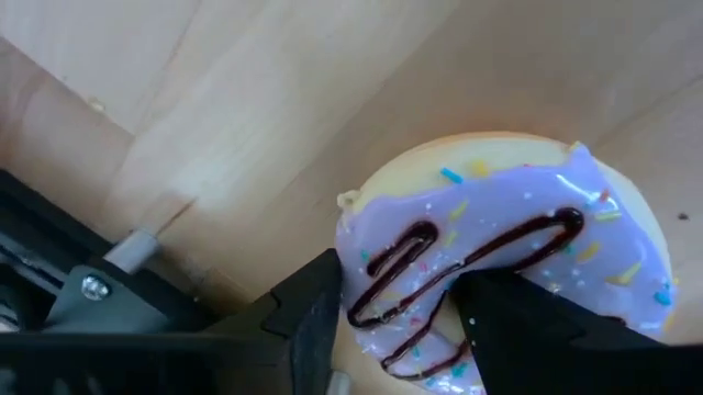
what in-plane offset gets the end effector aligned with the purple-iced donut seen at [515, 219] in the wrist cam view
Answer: Right: 2.4 centimeters, up: 2.6 centimeters
